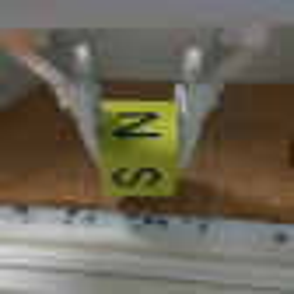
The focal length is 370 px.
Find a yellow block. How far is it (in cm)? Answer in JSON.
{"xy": [138, 148], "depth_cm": 16.8}
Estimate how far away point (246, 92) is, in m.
0.401
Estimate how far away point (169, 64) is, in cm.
46.3
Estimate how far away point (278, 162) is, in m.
0.239
